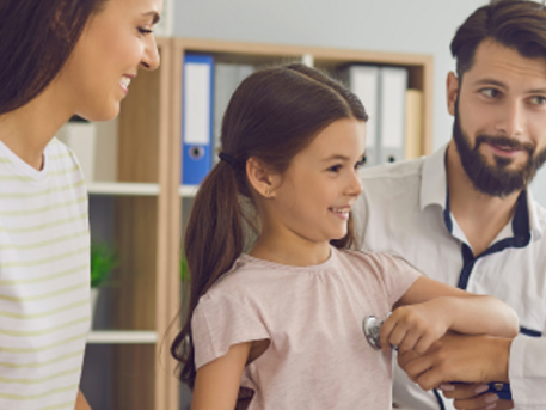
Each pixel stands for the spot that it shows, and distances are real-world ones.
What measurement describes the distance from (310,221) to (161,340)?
4.52ft

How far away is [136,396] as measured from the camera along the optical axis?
300 centimetres

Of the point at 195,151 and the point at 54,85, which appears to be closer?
the point at 54,85

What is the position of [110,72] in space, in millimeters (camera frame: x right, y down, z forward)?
(-170, -139, 1182)

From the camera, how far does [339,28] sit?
345cm

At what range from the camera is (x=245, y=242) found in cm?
153

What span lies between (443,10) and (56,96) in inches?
99.7

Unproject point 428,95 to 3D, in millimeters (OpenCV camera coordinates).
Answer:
(434, -307, 3034)

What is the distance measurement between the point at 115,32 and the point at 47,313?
30 centimetres

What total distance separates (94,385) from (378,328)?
74.7 inches

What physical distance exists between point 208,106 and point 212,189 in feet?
4.66

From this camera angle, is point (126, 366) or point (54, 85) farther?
point (126, 366)

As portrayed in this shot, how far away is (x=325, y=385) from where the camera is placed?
1360mm

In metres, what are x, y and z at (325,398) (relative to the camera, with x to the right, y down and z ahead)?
(0.07, 0.24, 1.36)

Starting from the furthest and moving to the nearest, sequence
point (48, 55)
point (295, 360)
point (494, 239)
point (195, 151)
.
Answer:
point (195, 151)
point (494, 239)
point (295, 360)
point (48, 55)

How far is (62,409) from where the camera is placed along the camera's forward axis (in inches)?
46.6

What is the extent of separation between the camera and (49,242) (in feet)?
3.90

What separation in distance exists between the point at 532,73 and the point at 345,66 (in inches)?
45.6

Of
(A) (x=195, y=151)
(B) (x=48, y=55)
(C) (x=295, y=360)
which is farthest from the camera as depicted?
(A) (x=195, y=151)

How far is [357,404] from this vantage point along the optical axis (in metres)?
1.37

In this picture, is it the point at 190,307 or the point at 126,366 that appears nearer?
the point at 190,307

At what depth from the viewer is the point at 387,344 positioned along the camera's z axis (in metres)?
1.40

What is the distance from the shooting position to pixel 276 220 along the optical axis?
1.47 m
